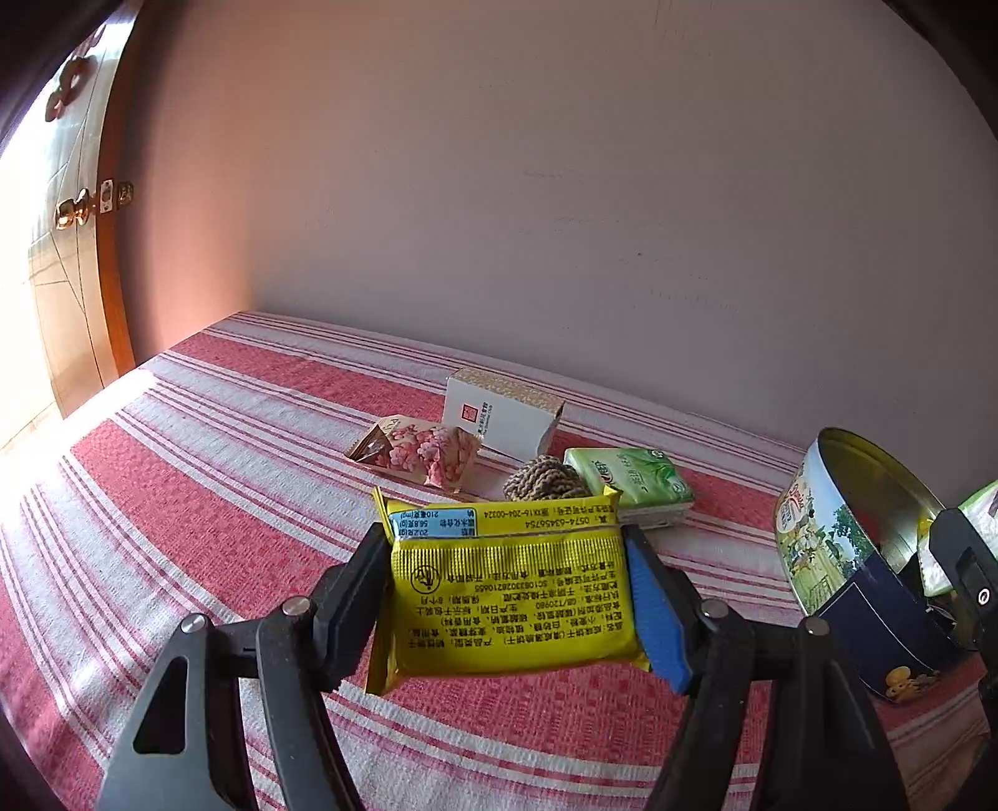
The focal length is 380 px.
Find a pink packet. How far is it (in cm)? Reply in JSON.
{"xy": [410, 448], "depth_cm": 21.5}
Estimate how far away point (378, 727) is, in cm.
10.5
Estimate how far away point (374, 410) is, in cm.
27.7
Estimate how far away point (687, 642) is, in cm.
6.1
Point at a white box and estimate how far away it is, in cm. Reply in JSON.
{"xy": [514, 418], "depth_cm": 24.5}
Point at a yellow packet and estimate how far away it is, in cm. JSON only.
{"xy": [504, 587], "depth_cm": 9.0}
